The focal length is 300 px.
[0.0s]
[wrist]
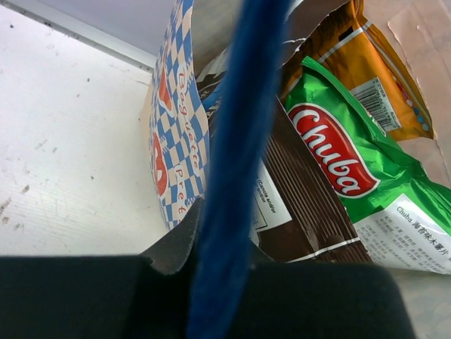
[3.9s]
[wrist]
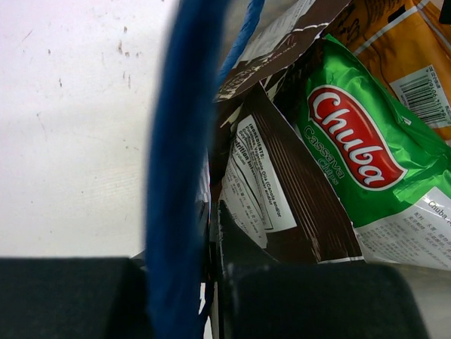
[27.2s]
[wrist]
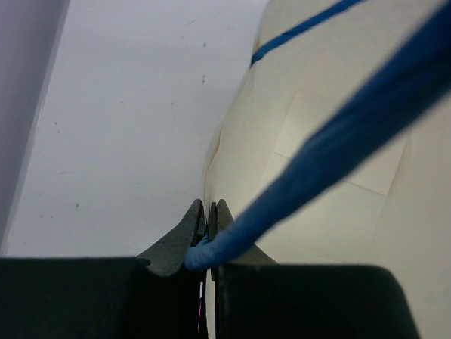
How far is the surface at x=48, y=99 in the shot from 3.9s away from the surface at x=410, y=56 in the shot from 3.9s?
About 40.8 cm.
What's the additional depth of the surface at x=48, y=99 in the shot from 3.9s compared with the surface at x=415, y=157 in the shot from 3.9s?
About 22.4 cm.
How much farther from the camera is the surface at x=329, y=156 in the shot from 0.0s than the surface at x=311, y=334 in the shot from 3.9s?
16.1 cm.
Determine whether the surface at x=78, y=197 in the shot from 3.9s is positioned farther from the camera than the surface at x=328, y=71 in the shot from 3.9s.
Yep.
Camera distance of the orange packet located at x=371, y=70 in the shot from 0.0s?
About 21.0 cm.
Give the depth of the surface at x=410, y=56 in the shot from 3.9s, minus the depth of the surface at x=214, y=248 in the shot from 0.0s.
10.0 cm.
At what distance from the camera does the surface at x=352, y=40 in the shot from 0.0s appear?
About 20.9 cm.
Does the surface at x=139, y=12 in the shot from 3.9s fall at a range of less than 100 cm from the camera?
Yep.
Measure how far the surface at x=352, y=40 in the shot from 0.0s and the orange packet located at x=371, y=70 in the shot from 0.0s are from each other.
About 2.6 cm.
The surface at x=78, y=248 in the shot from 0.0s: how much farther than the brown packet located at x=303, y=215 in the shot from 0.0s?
About 17.8 cm.
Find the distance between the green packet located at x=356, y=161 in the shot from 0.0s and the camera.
About 18.5 cm.
